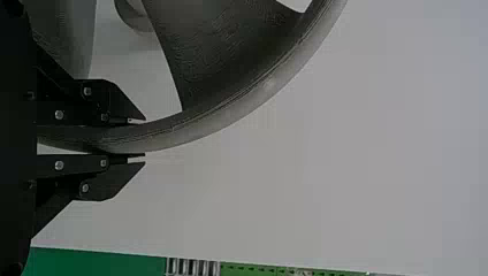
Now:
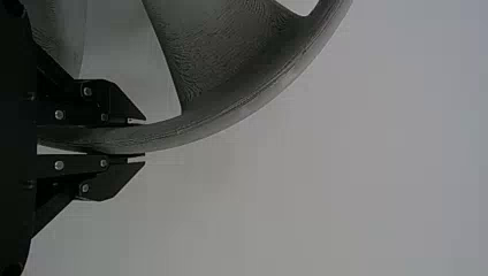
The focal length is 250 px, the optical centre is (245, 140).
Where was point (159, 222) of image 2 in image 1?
[125, 201]
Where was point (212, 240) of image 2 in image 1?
[165, 220]
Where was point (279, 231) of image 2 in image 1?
[216, 218]
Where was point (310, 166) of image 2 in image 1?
[245, 172]
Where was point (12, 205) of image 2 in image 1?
on the gripper
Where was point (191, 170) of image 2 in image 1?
[157, 164]
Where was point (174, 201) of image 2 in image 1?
[140, 186]
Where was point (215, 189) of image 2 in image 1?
[173, 181]
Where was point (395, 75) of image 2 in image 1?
[311, 117]
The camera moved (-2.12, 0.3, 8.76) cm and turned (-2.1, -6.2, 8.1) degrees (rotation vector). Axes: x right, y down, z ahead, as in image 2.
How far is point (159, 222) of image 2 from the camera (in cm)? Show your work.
Same point in image 1: (125, 201)
Lens distortion: small
Without the rotation = (125, 201) rotated by (2.1, 6.2, -8.1) degrees = (166, 203)
Disparity in y = 203 − 222 = -19 px
Pixels from centre = 203 − 140 = 63 px
Depth = (focal length × move down − pixels from centre × move ahead) ÷ disparity = (250 × 0.3 − 63 × 8.76) ÷ (-19) = (75 − 551.88) ÷ (-19) = -476.88 ÷ (-19) = 25.1 cm
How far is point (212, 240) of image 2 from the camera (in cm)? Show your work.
Same point in image 1: (165, 220)
Lens distortion: small
Without the rotation = (165, 220) rotated by (2.1, 6.2, -8.1) degrees = (205, 216)
Disparity in y = 216 − 240 = -24 px
Pixels from centre = 216 − 140 = 76 px
Depth = (focal length × move down − pixels from centre × move ahead) ÷ disparity = (250 × 0.3 − 76 × 8.76) ÷ (-24) = (75 − 665.76) ÷ (-24) = -590.76 ÷ (-24) = 24.6 cm
